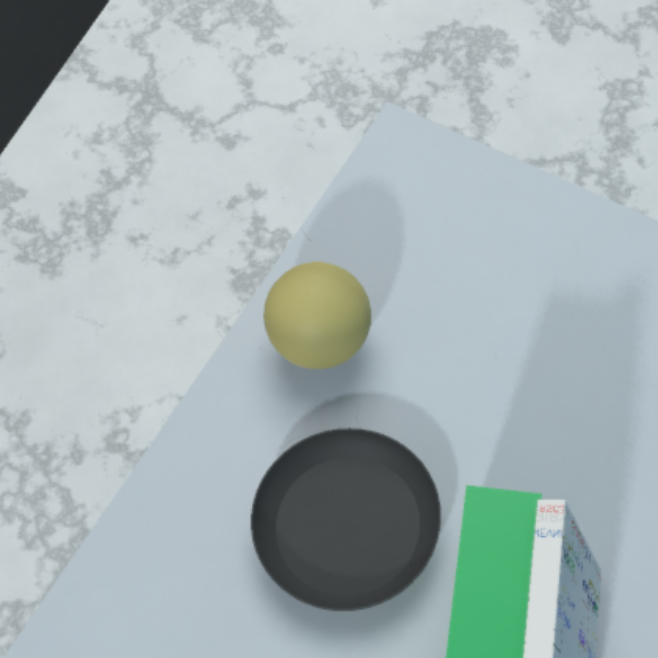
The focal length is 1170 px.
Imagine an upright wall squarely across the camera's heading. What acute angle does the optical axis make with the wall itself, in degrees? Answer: About 28 deg.
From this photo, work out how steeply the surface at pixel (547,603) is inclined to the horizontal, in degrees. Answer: About 15 deg.
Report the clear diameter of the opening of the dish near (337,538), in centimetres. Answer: About 10.9cm.
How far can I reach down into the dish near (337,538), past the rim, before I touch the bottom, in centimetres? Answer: About 1.6cm.
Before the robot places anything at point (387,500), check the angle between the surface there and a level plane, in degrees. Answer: About 0 deg.
